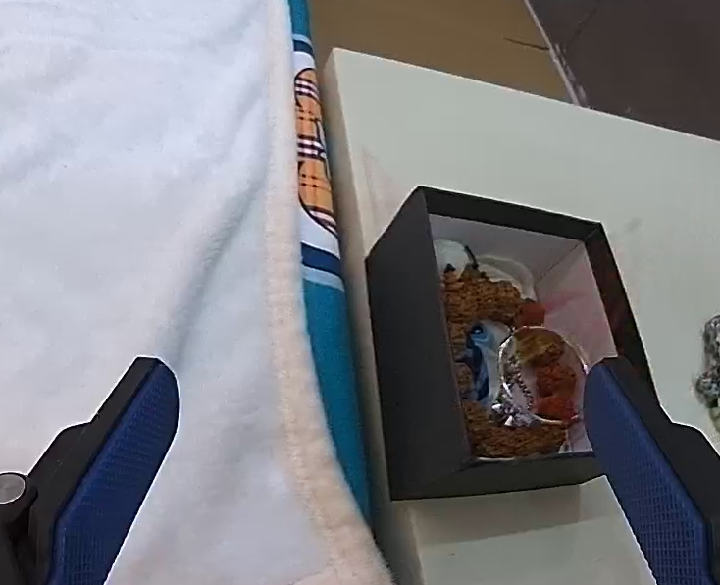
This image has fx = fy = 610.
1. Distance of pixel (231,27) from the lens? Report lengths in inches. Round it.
13 inches from the camera.
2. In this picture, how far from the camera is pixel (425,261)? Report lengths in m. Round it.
Estimated at 0.23 meters.
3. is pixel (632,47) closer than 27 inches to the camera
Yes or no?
no
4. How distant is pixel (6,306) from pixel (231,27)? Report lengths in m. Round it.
I get 0.22 meters.
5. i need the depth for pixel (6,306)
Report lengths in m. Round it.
0.21 meters or so.
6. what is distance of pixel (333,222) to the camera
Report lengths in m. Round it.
I'd say 0.31 meters.
